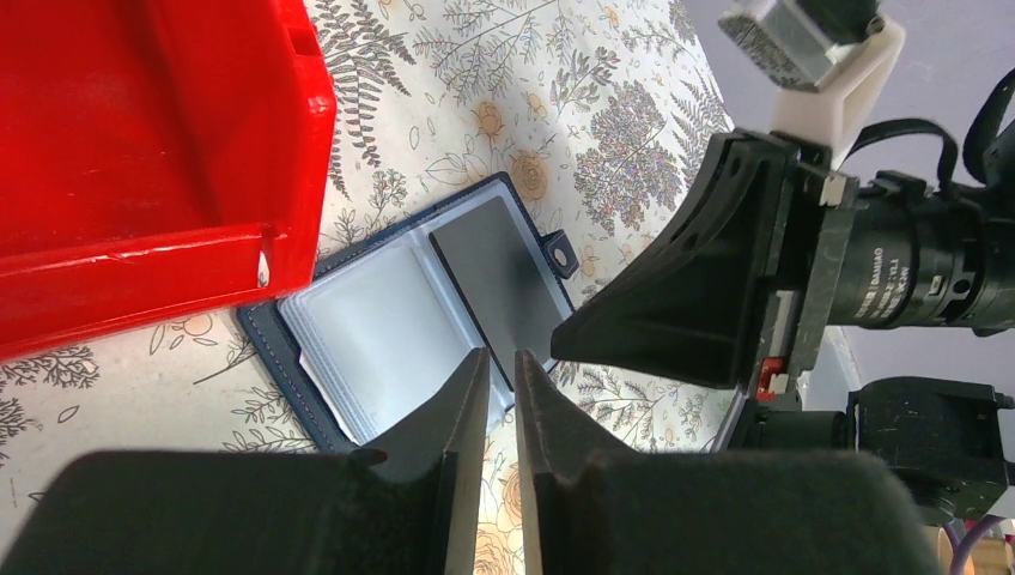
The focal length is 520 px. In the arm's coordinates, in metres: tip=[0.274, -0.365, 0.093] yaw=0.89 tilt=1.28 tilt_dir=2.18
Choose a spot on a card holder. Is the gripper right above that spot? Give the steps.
Card holder: at (442, 288)
Where the gripper would land: (377, 381)
Gap right in the image ≈ 0.027 m
Gap up in the image ≈ 0.043 m
Image right, in the arm's axes = (cos(yaw), sin(yaw)) = (cos(0.89), sin(0.89)) = (0.629, 0.777)
Image up, in the arm's axes = (-sin(yaw), cos(yaw)) = (-0.777, 0.629)
Move = gap right * image right + gap up * image up = 0.027 * (0.629, 0.777) + 0.043 * (-0.777, 0.629) = (-0.016, 0.048) m
Target = tip + move = (0.274, -0.365) + (-0.016, 0.048) = (0.258, -0.317) m
Distance to move = sqrt((-0.016)^2 + 0.048^2) = 0.051 m
Lined up (within 0.02 m)? 0.051 >= 0.02, so no
